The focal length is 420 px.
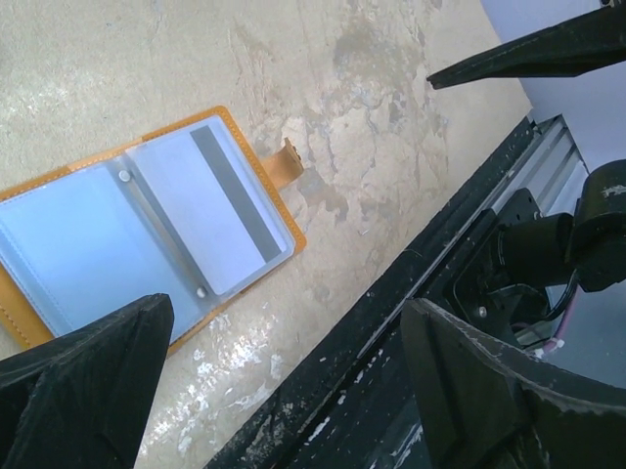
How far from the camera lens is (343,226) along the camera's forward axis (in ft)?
1.01

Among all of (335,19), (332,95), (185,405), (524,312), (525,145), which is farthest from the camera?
(525,145)

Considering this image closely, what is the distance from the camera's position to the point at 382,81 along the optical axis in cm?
37.3

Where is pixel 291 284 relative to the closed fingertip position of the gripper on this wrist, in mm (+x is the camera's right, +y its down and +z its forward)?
(-4, 7, 122)

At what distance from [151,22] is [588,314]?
21.39 inches

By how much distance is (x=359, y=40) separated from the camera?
1.200 feet

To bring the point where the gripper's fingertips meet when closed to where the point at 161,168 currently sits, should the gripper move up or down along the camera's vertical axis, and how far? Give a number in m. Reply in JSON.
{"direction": "up", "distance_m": 0.060}

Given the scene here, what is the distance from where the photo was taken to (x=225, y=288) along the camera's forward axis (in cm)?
22.9

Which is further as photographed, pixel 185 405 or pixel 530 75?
pixel 185 405

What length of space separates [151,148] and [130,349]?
137 mm

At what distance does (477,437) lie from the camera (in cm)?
8.6

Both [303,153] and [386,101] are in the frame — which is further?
[386,101]

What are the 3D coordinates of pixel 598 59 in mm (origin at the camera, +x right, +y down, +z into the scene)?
(113, -70, 168)

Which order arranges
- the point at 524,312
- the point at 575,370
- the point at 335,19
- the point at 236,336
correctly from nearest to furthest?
the point at 236,336, the point at 335,19, the point at 524,312, the point at 575,370

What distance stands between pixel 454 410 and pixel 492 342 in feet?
0.06

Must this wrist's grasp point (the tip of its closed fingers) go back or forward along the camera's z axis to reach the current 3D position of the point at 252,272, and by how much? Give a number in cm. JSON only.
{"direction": "forward", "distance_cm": 9.2}

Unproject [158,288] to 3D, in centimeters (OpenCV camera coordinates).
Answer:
(-7.7, 2.7, 21.0)

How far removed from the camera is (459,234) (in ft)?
1.30

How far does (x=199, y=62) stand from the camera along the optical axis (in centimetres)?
26.3

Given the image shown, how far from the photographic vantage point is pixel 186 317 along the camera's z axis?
0.21 meters

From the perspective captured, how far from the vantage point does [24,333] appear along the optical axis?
175mm

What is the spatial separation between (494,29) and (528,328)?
1.253ft

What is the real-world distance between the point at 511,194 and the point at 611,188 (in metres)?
0.14

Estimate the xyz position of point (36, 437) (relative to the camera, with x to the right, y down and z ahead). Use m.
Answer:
(-0.049, 0.036, 0.074)

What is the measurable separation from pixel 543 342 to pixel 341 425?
10.09 inches

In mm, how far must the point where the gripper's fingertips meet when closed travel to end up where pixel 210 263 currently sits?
92
